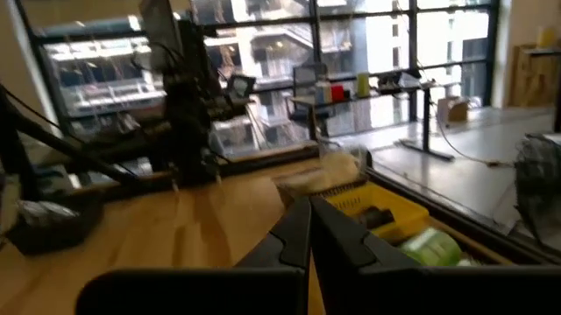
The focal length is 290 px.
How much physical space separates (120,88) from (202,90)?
3.251 meters

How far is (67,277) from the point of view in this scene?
410mm

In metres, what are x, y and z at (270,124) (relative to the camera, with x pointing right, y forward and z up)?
(-0.216, 3.878, 0.446)

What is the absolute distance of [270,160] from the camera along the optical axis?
80.9cm

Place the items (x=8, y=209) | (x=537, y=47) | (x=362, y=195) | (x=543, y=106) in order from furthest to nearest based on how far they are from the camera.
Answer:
(x=543, y=106), (x=537, y=47), (x=8, y=209), (x=362, y=195)

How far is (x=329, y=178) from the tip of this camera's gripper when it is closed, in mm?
406

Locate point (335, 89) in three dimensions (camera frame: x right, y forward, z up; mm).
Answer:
(419, 2429, 580)

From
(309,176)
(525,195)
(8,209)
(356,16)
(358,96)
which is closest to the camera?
(309,176)

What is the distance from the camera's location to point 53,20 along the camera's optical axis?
2938 mm

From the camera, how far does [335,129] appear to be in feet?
13.412

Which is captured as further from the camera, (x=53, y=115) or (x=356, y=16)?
(x=356, y=16)

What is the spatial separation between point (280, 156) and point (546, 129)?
4134 millimetres

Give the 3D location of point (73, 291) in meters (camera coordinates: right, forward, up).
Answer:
(-0.288, 0.379, -0.182)

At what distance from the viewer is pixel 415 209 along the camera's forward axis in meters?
0.385

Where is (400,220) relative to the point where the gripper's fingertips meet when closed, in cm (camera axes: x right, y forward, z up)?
(15.2, 29.5, -7.1)

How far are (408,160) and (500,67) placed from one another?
313.4cm

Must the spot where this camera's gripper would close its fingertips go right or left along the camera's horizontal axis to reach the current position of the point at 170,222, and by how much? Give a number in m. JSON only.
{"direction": "left", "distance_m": 0.231}

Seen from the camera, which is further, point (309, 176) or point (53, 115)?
point (53, 115)

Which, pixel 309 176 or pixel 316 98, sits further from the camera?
pixel 316 98

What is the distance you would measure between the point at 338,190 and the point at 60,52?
12.453 feet

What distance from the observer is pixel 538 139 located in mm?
1592

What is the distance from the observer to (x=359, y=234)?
2.83 inches

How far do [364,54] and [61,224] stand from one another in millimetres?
4138

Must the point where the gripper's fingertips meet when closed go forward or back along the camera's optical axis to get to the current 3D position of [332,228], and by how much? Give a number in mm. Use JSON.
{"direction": "back", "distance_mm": 33}

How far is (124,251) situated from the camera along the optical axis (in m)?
0.460

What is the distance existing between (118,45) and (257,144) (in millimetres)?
1982

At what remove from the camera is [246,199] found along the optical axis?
600mm
